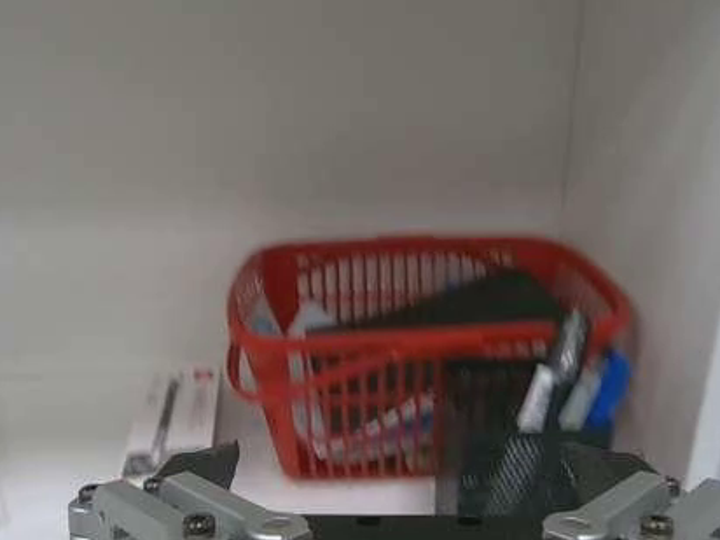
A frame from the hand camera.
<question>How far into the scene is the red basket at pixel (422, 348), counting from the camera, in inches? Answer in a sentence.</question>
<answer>In this image, the depth of the red basket at pixel (422, 348) is roughly 14.9 inches.</answer>
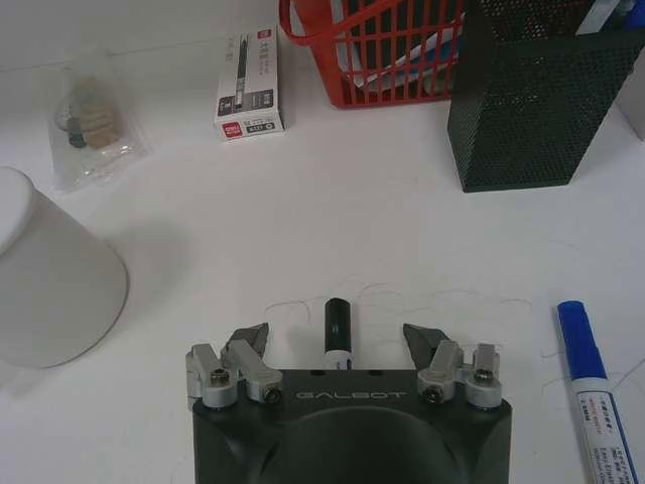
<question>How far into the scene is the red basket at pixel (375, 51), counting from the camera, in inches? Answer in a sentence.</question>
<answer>In this image, the depth of the red basket at pixel (375, 51) is roughly 11.7 inches.</answer>
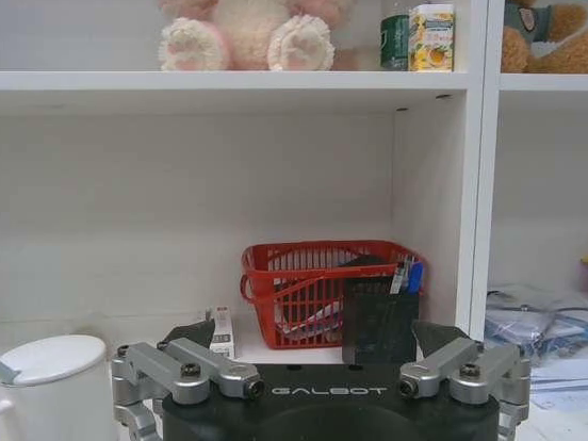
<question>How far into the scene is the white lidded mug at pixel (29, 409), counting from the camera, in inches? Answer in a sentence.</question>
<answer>In this image, the depth of the white lidded mug at pixel (29, 409) is roughly 12.3 inches.</answer>
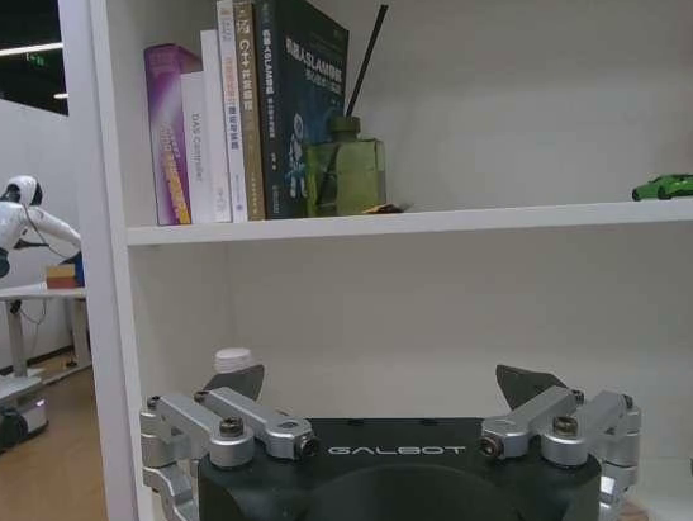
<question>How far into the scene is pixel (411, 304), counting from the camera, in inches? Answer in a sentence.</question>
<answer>In this image, the depth of pixel (411, 304) is roughly 28.1 inches.</answer>
